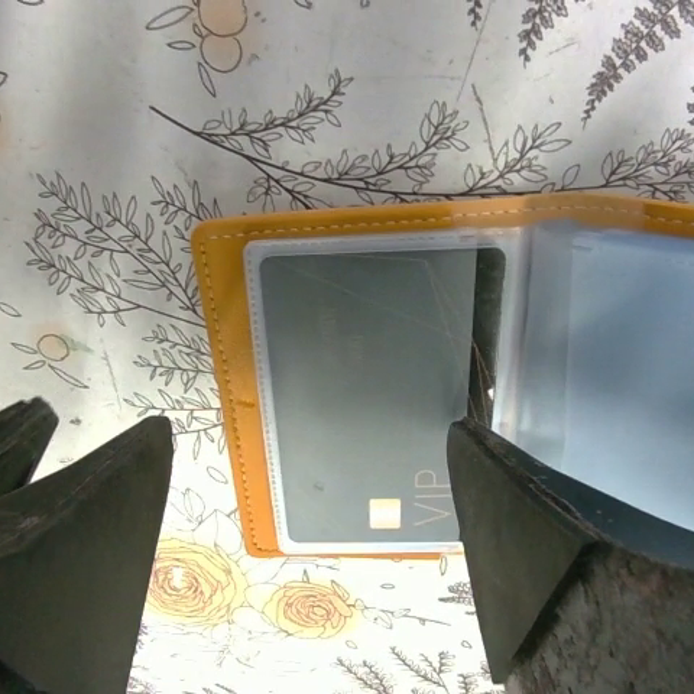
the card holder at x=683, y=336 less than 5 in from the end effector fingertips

yes

